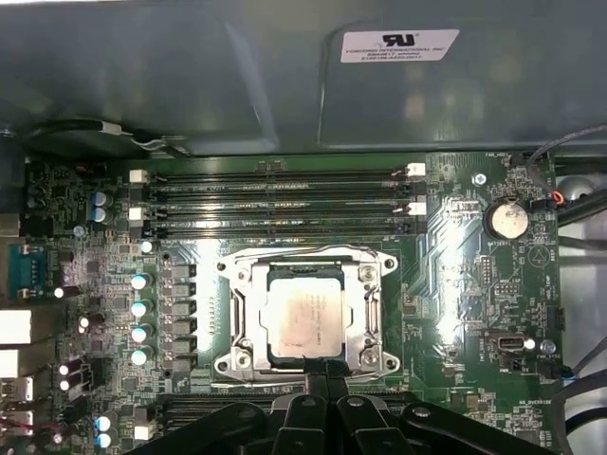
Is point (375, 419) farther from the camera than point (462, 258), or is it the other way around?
Point (462, 258).

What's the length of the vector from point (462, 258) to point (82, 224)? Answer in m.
0.221 meters.

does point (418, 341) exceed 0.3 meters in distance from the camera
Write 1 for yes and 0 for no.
0

